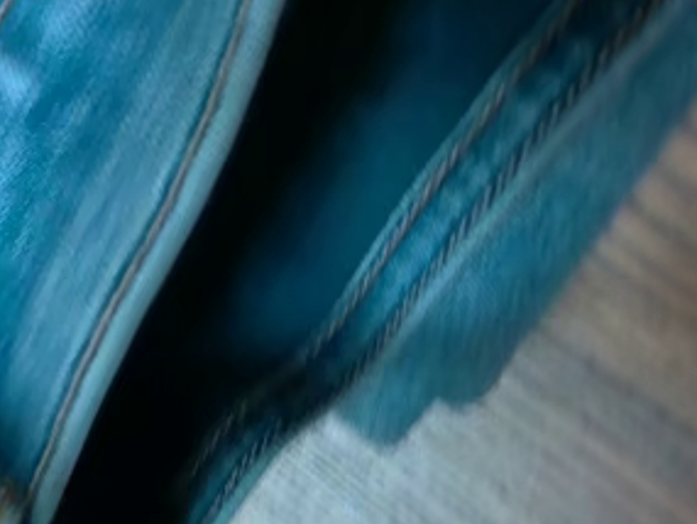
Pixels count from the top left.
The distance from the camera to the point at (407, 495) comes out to 151 mm.
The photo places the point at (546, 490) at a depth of 141 mm.
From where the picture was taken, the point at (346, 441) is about 152 mm away.
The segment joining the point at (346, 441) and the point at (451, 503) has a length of 22 mm.
